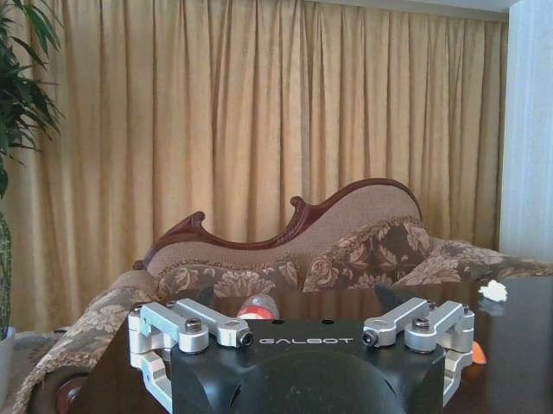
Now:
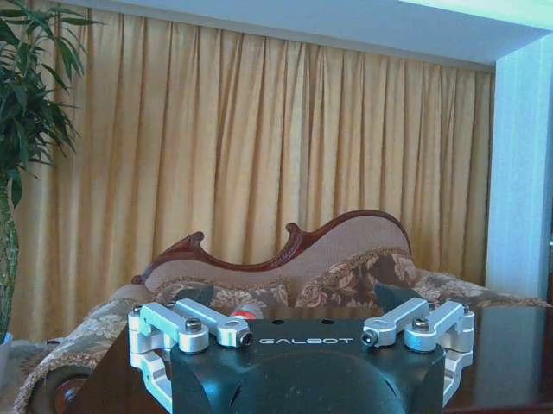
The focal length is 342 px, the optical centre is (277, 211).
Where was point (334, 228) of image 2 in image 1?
[341, 200]
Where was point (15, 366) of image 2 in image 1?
[23, 358]
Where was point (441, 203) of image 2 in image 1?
[450, 168]
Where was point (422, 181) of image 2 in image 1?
[429, 145]
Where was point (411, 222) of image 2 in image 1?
[420, 188]
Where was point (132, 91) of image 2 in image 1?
[117, 65]
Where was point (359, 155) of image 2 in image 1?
[362, 121]
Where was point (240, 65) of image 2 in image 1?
[231, 30]
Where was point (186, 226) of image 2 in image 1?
[186, 206]
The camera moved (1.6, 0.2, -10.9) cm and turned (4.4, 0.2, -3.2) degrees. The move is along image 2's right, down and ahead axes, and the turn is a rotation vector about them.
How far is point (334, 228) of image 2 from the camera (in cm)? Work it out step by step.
Same point in image 1: (341, 200)
Lens distortion: small
Corrected for the turn = (341, 200) rotated by (-4.4, -0.2, 3.2) degrees = (340, 230)
Parallax in x = 340 - 334 = 6 px, too small to triangulate
Depth ≈ 214.2 cm
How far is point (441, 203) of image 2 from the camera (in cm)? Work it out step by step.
Same point in image 1: (450, 168)
Lens distortion: small
Corrected for the turn = (450, 168) rotated by (-4.4, -0.2, 3.2) degrees = (449, 204)
Parallax in x = 449 - 441 = 8 px, too small to triangulate
Depth ≈ 290.4 cm
